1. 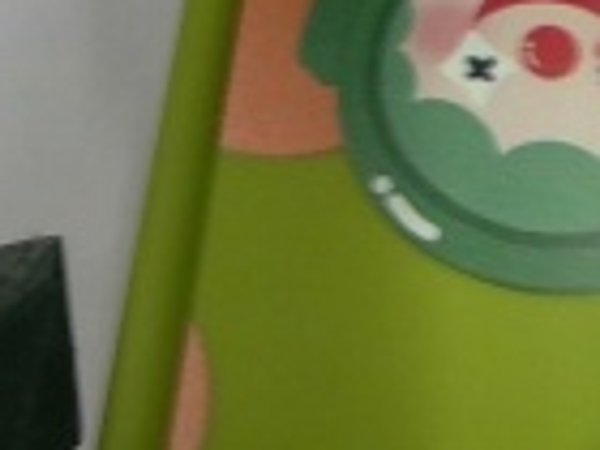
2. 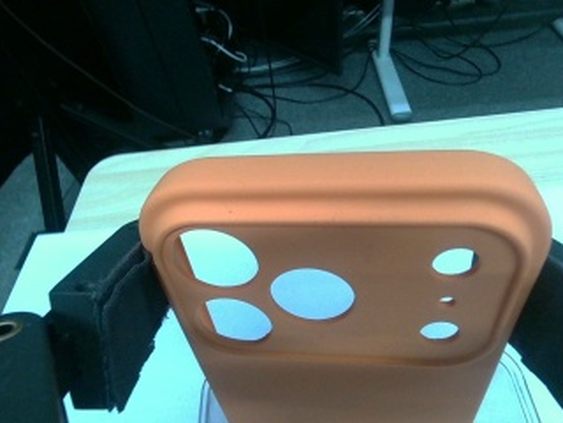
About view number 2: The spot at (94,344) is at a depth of 68 mm.
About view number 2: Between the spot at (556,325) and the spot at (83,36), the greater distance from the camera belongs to the spot at (83,36).
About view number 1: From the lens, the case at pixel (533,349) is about 73 mm away.
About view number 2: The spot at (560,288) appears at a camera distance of 69 mm.
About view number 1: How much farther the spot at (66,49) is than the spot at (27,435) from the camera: 106 mm.
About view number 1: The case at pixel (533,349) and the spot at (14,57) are 145 mm apart.
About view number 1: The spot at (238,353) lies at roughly 83 mm from the camera.
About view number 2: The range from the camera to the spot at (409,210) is 61 mm.
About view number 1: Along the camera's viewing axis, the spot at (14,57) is 191 mm out.
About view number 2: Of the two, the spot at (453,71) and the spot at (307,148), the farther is the spot at (453,71).
